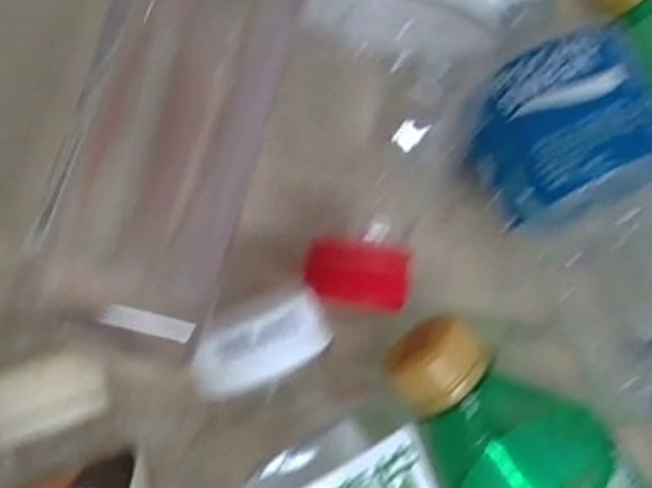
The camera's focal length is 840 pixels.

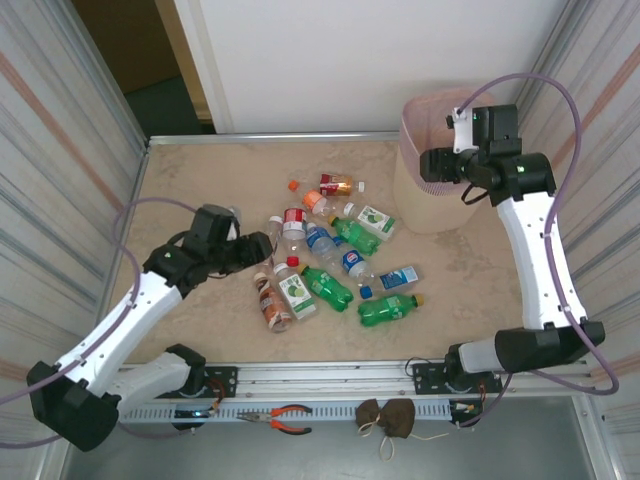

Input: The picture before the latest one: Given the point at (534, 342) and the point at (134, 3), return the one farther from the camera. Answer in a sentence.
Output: The farther one is the point at (534, 342).
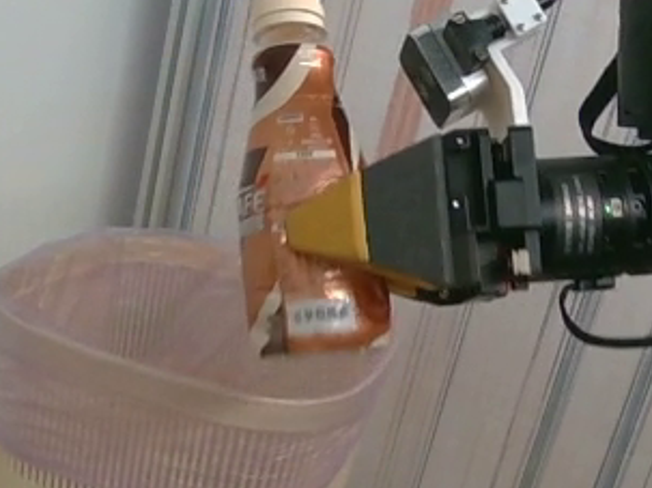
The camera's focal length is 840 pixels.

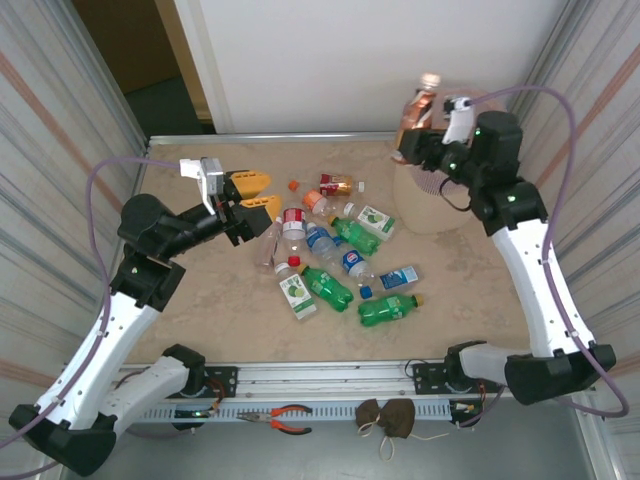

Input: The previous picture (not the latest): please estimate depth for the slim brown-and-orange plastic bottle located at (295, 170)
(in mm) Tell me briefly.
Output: Maybe 360 millimeters.
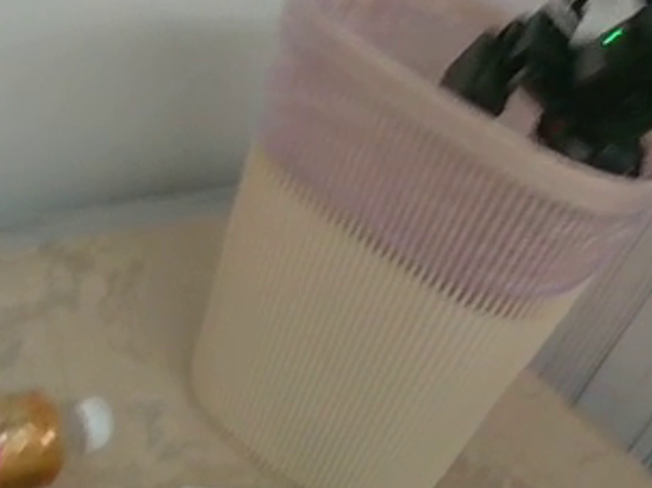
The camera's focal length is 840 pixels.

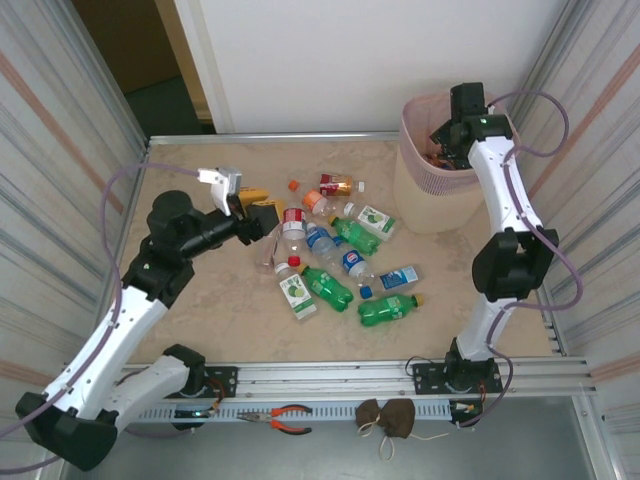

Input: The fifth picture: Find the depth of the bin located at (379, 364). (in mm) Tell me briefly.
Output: Estimated at 501 millimeters.
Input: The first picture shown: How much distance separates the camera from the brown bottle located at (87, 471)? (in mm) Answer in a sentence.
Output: That's 211 millimeters.
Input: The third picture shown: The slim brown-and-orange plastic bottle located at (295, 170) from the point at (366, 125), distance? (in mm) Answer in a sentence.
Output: It's about 502 millimeters.
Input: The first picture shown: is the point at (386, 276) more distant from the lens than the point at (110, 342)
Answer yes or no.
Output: yes
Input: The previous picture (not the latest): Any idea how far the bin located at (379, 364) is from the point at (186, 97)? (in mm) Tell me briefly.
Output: Close to 454 millimeters.
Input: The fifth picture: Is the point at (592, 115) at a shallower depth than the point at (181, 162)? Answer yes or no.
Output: yes
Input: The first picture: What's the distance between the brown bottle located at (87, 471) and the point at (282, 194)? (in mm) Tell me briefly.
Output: roughly 107 millimeters
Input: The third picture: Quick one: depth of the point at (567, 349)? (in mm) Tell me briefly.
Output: Close to 780 millimeters.
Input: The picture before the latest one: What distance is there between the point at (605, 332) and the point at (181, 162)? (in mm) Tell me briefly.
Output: Best guess: 473 millimeters.
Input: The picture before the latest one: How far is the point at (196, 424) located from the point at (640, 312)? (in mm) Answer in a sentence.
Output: It's about 449 millimeters.
